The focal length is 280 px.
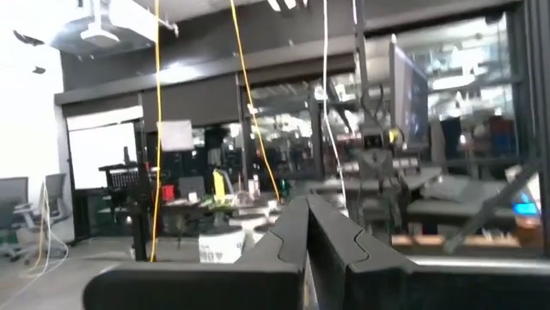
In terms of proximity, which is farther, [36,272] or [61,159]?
[61,159]

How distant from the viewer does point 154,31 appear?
11.242 feet

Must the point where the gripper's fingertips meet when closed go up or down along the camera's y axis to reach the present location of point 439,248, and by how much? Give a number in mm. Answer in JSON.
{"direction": "down", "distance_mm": 205}

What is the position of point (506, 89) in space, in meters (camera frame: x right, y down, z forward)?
(2.558, -0.756, 3.072)

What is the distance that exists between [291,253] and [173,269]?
3.3cm

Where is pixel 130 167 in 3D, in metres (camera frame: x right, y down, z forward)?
(-1.225, 0.080, 2.301)

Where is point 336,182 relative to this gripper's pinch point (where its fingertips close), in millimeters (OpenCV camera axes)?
(238, 87, 1063)

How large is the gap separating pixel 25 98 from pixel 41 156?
2.652 feet

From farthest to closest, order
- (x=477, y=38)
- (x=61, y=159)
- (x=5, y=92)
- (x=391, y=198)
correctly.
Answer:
(x=61, y=159), (x=5, y=92), (x=477, y=38), (x=391, y=198)

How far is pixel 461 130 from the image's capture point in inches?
126.35

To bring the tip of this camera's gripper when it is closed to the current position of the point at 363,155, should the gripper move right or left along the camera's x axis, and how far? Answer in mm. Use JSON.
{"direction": "right", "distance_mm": 181}

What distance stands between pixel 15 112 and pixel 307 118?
3872 mm

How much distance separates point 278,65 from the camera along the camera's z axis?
338.3 cm

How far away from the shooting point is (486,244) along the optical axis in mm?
694

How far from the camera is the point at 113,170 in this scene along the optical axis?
2357 millimetres

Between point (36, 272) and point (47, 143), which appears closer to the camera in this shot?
point (36, 272)

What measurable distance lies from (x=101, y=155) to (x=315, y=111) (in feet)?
11.902

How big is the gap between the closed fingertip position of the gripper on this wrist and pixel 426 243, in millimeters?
749

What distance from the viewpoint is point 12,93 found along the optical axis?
366.5 centimetres

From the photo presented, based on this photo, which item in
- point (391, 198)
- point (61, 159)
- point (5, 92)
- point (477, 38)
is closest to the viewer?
point (391, 198)

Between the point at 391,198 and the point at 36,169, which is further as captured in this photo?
the point at 36,169

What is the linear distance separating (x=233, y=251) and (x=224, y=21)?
3.755 m

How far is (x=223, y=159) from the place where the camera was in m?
3.651

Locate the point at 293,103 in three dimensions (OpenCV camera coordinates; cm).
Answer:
(20.1, -68.2, 352.2)

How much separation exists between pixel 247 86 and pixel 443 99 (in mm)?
2360

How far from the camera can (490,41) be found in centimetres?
308.4

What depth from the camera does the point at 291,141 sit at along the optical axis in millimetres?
3542
